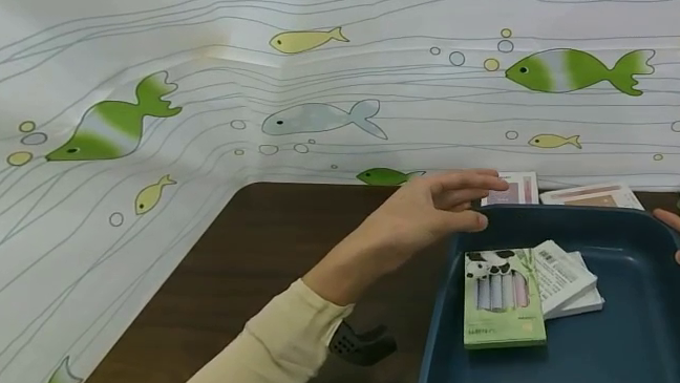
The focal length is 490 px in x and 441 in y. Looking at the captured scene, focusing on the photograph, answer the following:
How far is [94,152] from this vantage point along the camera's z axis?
23.39 inches

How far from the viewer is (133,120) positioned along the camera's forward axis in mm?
641

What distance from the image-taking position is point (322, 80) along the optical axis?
61.3 centimetres

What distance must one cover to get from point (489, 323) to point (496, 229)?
150 millimetres

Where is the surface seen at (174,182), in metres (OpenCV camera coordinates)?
(-0.207, -0.017, 0.720)

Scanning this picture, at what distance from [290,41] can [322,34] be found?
0.037 m

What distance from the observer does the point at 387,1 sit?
514 mm

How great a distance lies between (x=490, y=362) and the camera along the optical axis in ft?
1.605

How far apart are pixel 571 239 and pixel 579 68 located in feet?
0.756

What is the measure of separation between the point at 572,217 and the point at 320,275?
0.328 metres

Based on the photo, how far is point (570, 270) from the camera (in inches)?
20.08

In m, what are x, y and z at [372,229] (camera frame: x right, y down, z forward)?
(0.030, 0.037, 0.445)

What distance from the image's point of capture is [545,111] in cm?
58.1

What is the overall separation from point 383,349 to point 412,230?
0.111 m

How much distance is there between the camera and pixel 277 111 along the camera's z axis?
2.202 feet

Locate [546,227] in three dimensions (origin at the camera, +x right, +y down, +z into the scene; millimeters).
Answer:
(252, 54, 575)

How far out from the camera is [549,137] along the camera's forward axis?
2.001 ft
